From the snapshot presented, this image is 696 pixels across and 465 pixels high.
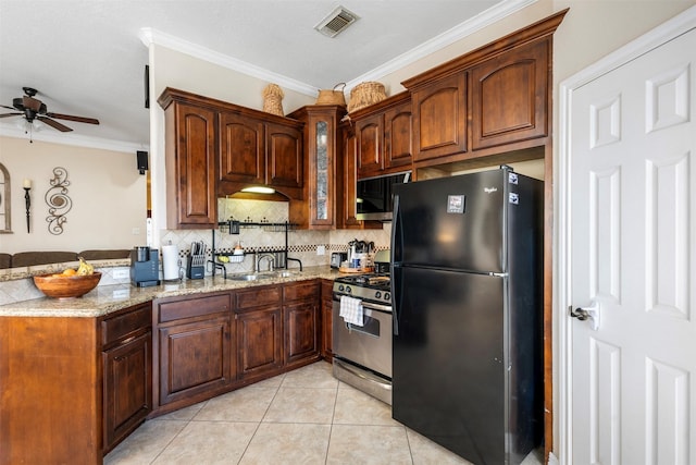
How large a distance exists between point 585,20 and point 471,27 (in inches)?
48.5

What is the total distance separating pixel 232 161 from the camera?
9.85 ft

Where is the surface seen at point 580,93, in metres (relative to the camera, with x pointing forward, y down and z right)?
(1.67, -0.72, 1.20)

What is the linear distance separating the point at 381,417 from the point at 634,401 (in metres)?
1.51

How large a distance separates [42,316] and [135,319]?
0.46 m

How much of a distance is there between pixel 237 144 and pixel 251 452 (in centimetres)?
245

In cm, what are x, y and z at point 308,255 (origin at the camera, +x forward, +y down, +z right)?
(397, 28, -48)

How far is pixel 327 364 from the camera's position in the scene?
3.29 metres

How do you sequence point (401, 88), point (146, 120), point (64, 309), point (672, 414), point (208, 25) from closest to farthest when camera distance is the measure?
1. point (672, 414)
2. point (64, 309)
3. point (208, 25)
4. point (401, 88)
5. point (146, 120)

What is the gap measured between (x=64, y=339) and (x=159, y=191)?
4.65 feet

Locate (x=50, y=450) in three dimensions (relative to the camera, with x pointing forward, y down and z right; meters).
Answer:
(1.82, 1.22, -1.67)

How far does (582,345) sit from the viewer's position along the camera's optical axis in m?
1.67

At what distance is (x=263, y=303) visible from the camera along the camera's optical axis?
288cm

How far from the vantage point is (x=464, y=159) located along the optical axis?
227 centimetres

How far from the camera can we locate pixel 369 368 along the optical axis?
8.70ft

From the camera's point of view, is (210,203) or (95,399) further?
(210,203)

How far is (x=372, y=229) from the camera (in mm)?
3506

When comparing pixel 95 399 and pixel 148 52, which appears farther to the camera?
pixel 148 52

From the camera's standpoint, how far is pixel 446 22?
270cm

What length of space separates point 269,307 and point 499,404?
194 centimetres

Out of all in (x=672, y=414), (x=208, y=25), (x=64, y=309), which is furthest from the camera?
(x=208, y=25)

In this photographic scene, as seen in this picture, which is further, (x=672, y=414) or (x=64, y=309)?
(x=64, y=309)

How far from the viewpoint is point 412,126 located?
259cm
